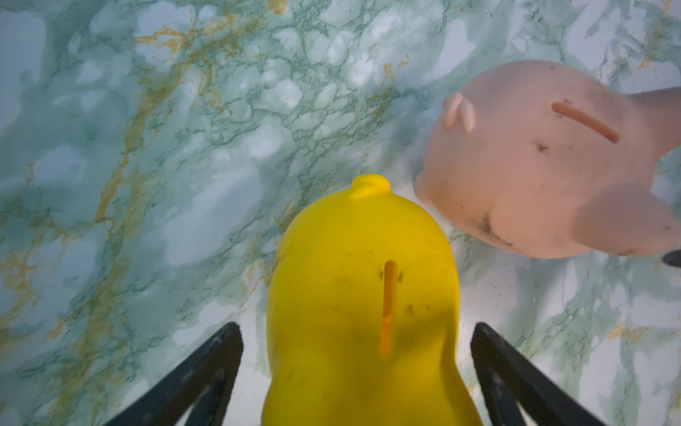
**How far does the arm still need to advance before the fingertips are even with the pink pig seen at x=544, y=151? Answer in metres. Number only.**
0.044

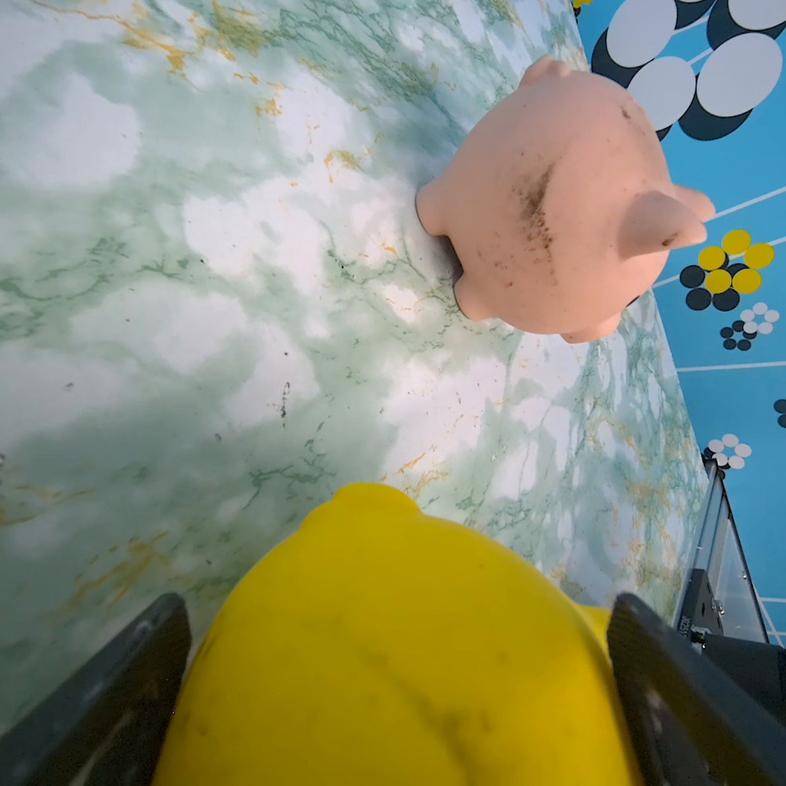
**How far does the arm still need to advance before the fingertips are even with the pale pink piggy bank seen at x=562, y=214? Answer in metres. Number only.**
0.123

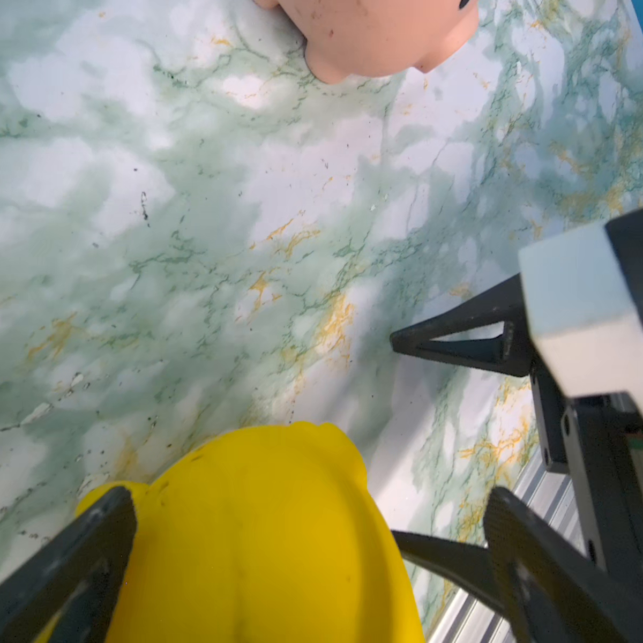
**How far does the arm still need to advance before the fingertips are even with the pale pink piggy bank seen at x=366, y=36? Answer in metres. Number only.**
0.136

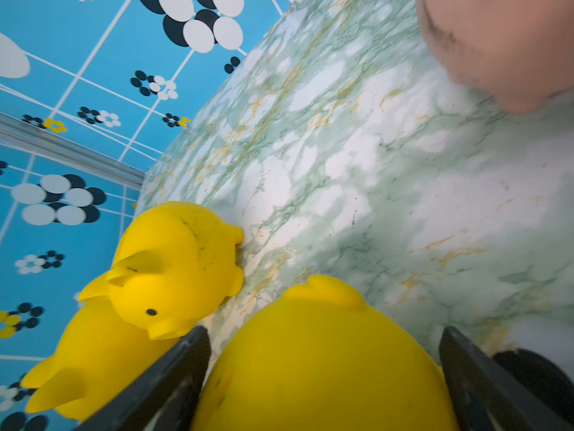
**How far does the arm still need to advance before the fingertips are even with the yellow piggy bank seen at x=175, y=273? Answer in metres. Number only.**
0.085

